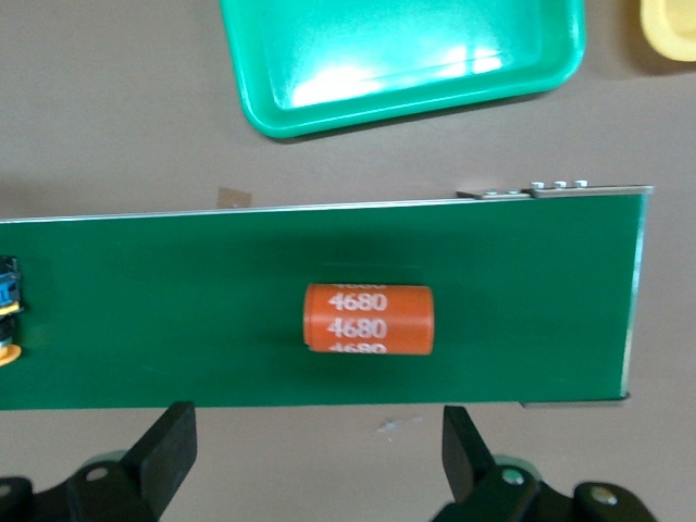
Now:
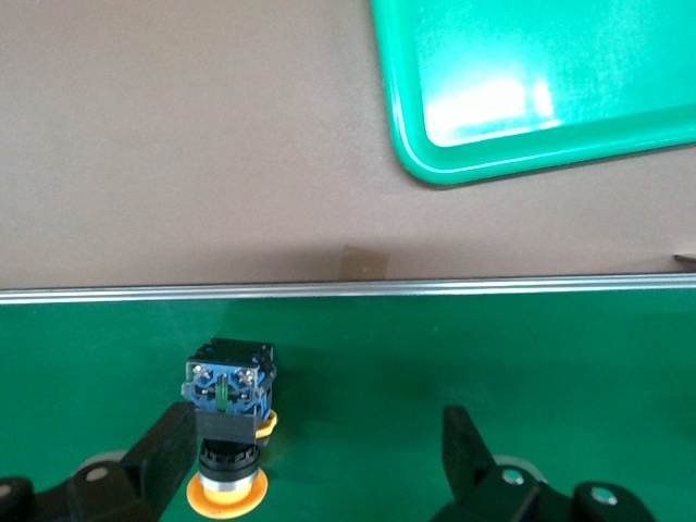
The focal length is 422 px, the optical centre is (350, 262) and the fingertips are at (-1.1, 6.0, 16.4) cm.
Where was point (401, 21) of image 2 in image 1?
[244, 16]
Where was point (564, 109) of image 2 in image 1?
[376, 81]
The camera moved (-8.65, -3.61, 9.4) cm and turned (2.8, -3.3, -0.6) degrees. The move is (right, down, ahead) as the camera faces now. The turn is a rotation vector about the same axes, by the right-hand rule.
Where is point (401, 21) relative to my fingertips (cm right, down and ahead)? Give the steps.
Match in image 1: (244, 16)
Lens distortion: small
With the camera's turn undone = (244, 16) rotated by (-2.8, 3.3, 0.6) degrees = (274, 45)
Parallax in x = 274 − 401 = -127 px
Pixels from centre = 274 − 350 = -76 px
Depth = (focal length × move right − pixels from centre × move ahead) ÷ parallax = (422 × (-8.65) − (-76) × 9.4) ÷ (-127) = (-3650.3 − (-714.4)) ÷ (-127) = -2935.9 ÷ (-127) = 23.1 cm
Right of the camera ≈ 2.8 cm
Down from the camera ≈ -13.4 cm
Offset = (right, down, depth) − fingertips = (2.8, -13.4, 23.1) − (-1.1, 6.0, 16.4) = (3.9, -19.4, 6.7) cm
Would the fingertips close on that exact spot? no
